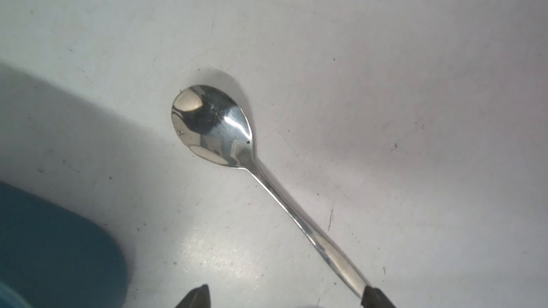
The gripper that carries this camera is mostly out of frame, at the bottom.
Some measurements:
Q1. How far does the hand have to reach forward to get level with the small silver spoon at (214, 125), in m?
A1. 0.066 m

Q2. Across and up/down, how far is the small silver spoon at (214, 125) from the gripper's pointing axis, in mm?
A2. left: 41 mm, then up: 47 mm

